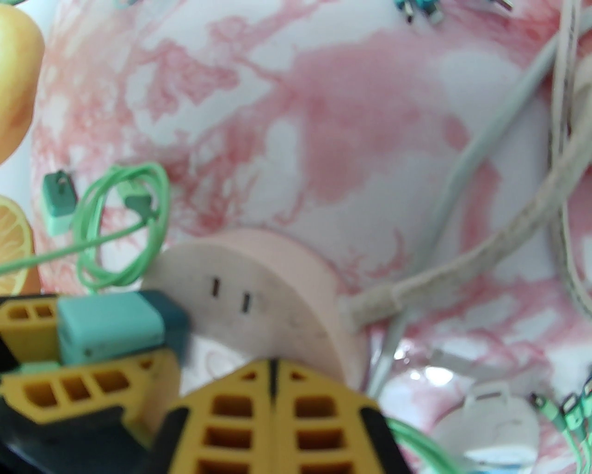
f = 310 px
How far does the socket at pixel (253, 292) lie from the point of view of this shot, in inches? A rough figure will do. About 4 in.
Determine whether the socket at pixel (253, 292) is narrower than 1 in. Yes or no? No.
